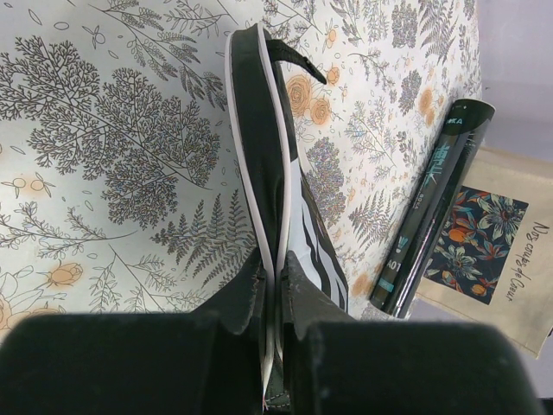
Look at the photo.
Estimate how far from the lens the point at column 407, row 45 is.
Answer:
~431 millimeters
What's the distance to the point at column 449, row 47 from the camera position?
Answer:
~514 millimeters
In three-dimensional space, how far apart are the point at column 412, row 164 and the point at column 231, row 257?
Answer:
~373 millimeters
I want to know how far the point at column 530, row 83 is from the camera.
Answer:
~615 millimeters
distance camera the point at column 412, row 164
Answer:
~562 millimeters
